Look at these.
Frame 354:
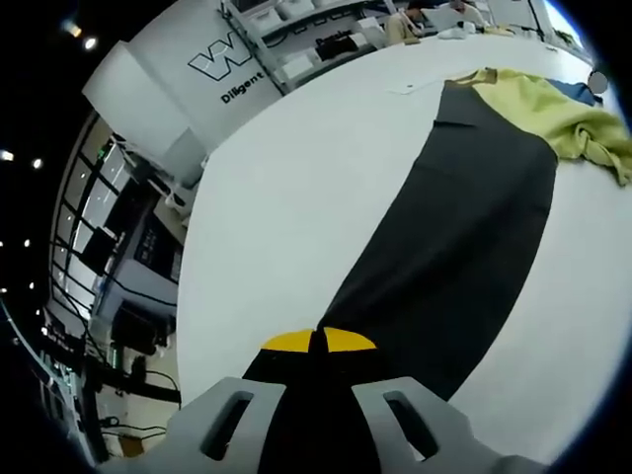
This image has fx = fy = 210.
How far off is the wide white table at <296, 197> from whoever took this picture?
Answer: 223 millimeters or so.
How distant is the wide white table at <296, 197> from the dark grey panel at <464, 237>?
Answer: The distance is about 168 millimeters.
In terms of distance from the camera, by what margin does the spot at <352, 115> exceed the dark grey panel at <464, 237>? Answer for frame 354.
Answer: Looks like 177 millimeters.
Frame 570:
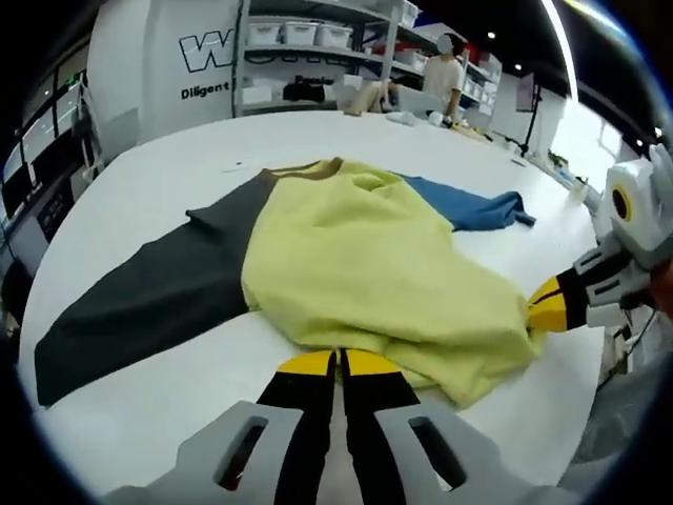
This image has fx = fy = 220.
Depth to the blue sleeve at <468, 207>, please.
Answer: 300 millimeters from the camera.
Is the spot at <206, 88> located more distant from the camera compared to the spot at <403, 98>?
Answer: yes
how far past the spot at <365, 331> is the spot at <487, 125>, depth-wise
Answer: Looks like 3204 millimeters.
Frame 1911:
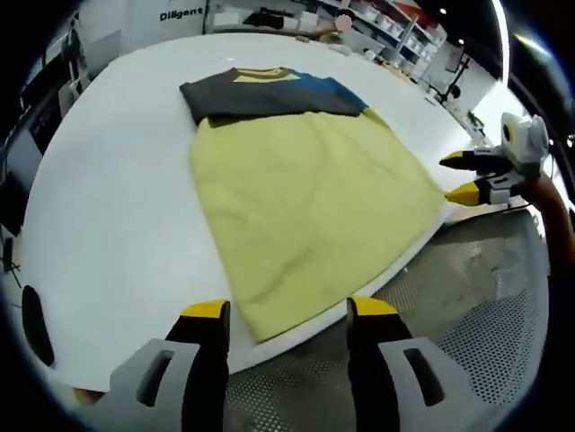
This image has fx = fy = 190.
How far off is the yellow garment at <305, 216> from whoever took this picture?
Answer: About 175 millimeters from the camera.
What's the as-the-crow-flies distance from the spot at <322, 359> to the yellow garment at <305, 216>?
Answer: ~128 millimeters
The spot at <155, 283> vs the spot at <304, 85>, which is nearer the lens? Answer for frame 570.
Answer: the spot at <155, 283>
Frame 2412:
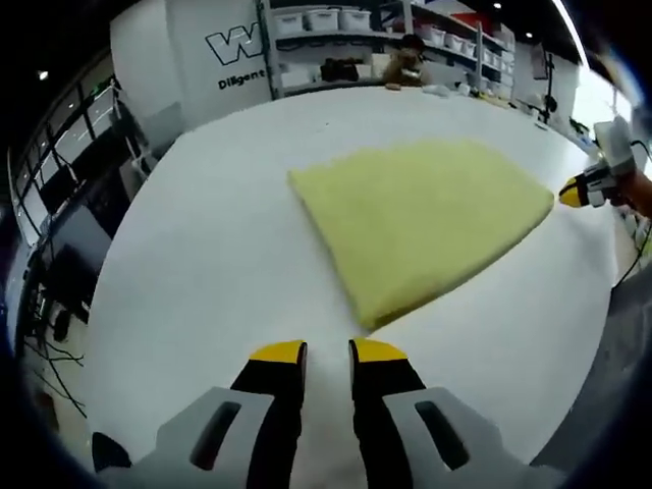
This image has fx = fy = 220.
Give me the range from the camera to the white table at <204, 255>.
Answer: Close to 193 millimeters.
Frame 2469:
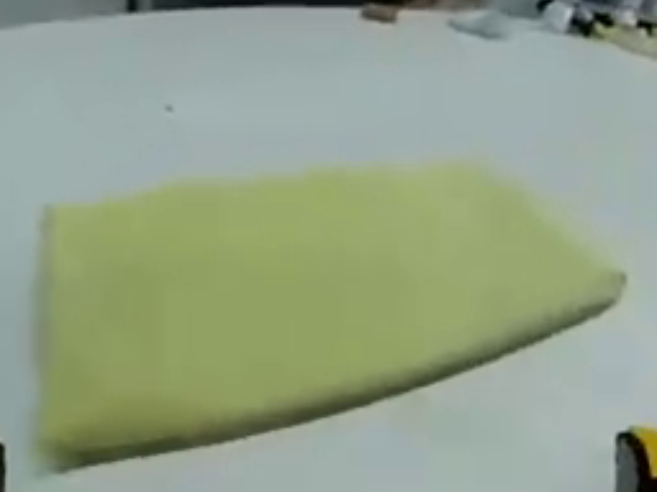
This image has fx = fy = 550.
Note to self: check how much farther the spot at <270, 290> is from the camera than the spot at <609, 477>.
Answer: 97 millimeters behind.
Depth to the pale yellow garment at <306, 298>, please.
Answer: I'd say 316 millimeters.
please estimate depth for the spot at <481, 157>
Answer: I'd say 520 millimeters.
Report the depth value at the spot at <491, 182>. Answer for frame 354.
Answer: About 115 millimeters from the camera.
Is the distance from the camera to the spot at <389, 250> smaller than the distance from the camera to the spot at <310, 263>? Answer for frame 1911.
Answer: no
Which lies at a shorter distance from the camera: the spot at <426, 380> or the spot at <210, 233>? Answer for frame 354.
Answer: It's the spot at <426, 380>.
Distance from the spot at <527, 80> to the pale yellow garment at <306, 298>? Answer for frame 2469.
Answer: It comes to 659 millimeters.
